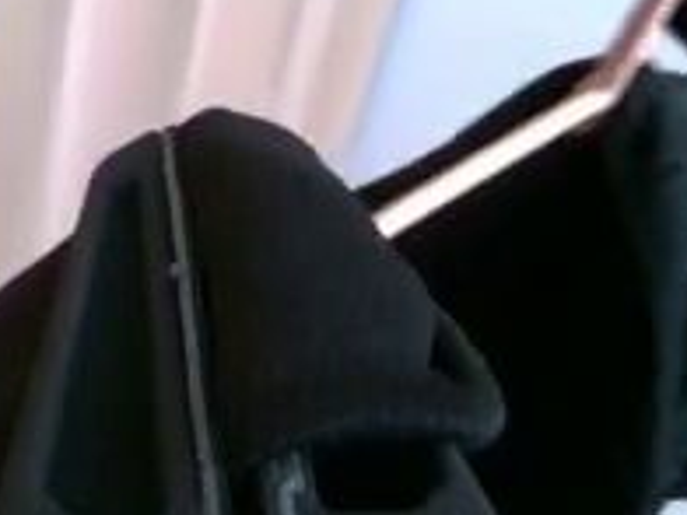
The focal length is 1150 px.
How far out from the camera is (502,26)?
148.5 centimetres

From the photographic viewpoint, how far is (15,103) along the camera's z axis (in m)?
0.856

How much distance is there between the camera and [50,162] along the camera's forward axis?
92.5cm

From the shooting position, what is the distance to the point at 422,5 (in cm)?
129.8

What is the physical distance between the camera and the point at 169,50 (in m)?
0.980

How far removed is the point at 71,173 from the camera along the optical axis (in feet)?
3.165

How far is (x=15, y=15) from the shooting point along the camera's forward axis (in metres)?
0.803
